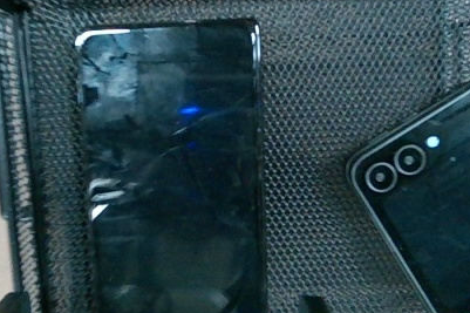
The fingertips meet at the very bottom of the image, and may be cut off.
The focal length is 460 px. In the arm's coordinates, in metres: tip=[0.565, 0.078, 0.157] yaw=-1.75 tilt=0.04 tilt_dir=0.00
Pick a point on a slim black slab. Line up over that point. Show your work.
Slim black slab: pixel (174, 211)
Going straight down, the gripper lands at: (173, 276)
Gap right in the image: about 0.001 m
Gap up in the image: about 0.028 m
Image right, in the arm's axes = (cos(yaw), sin(yaw)) = (cos(-1.75), sin(-1.75)) = (-0.178, -0.984)
Image up, in the arm's axes = (-sin(yaw), cos(yaw)) = (0.984, -0.178)
Move = gap right * image right + gap up * image up = 0.001 * (-0.178, -0.984) + 0.028 * (0.984, -0.178) = (0.027, -0.006) m
Goal = tip + move = (0.565, 0.078) + (0.027, -0.006) = (0.592, 0.072) m
Distance to move = sqrt(0.027^2 + (-0.006)^2) = 0.028 m
Lined up already (within 0.02 m)? 0.028 >= 0.02, so no
